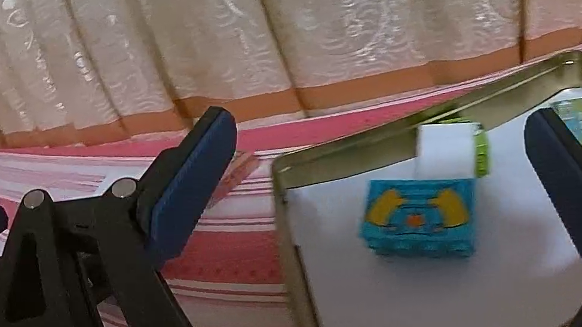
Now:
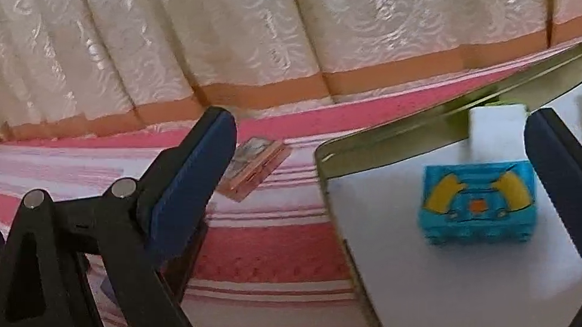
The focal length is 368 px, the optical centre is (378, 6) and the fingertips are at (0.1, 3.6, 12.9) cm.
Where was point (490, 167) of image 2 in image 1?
[431, 184]
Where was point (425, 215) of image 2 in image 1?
[367, 226]
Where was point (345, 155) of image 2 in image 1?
[302, 167]
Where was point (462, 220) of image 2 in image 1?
[400, 233]
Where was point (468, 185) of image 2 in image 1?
[408, 201]
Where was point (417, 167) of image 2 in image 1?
[364, 181]
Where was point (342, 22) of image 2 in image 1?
[311, 40]
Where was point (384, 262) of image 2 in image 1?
[330, 269]
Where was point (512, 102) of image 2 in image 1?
[466, 120]
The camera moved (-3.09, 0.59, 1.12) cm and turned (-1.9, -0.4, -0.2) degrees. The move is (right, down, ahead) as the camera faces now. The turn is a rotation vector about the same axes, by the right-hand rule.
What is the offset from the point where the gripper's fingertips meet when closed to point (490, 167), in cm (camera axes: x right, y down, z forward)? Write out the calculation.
Same point in image 1: (431, 184)
Lens distortion: too large to triangulate
Depth by eye: about 18.3 cm
Right of the camera: about 6.2 cm
Down from the camera: about 9.0 cm
Offset = (right, down, depth) - fingertips = (6.2, 9.0, 18.3) - (0.1, 3.6, 12.9) = (6.1, 5.4, 5.4) cm
Between the fingers? no
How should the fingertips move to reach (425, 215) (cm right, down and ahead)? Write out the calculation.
Same point in image 1: (367, 226)
Lens distortion: too large to triangulate
Depth by eye: about 17.2 cm
Right of the camera: about 2.5 cm
Down from the camera: about 11.1 cm
Offset = (right, down, depth) - fingertips = (2.5, 11.1, 17.2) - (0.1, 3.6, 12.9) = (2.4, 7.5, 4.3) cm
Between the fingers? no
